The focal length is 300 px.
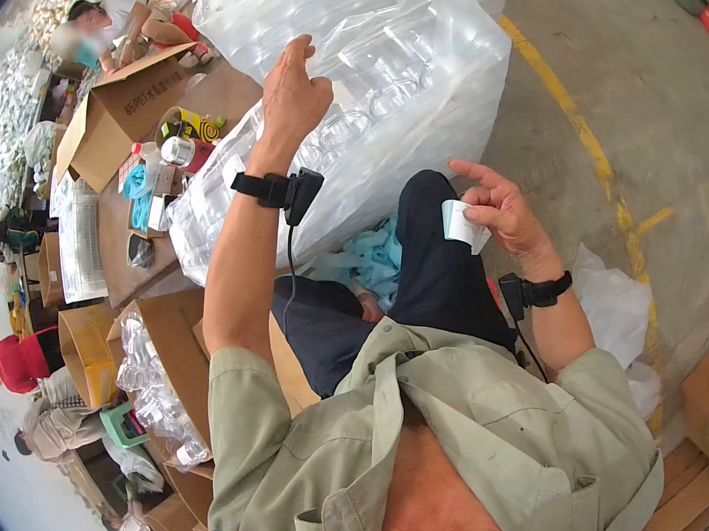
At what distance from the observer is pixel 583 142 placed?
31.91 inches

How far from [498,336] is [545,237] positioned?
26.2cm

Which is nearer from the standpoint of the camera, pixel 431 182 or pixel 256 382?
pixel 256 382

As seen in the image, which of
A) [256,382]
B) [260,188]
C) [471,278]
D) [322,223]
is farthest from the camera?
[471,278]

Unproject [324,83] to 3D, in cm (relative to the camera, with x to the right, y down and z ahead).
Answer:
(-3.9, -21.5, 30.8)

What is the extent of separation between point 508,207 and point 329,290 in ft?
1.935

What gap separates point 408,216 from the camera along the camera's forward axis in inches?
22.92

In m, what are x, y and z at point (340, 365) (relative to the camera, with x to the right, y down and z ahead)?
(-0.029, 0.201, 0.581)

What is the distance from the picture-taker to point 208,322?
0.311 meters

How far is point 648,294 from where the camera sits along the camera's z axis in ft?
2.038

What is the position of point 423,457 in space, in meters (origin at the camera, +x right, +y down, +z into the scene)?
(0.057, 0.169, 0.218)

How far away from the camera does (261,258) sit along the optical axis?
0.318m

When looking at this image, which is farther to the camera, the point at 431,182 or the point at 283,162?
the point at 431,182

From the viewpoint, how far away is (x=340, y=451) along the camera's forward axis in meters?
0.228

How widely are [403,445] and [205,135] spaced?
0.882m

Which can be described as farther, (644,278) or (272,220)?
(644,278)

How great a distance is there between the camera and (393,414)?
22.9 centimetres

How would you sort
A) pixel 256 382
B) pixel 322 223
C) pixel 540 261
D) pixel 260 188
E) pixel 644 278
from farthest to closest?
1. pixel 644 278
2. pixel 322 223
3. pixel 540 261
4. pixel 260 188
5. pixel 256 382

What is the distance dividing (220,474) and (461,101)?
24.89 inches

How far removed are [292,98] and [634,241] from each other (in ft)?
4.031

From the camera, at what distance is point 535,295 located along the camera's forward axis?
0.371m

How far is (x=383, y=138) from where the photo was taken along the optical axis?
396 millimetres

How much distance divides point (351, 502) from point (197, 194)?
50.4cm
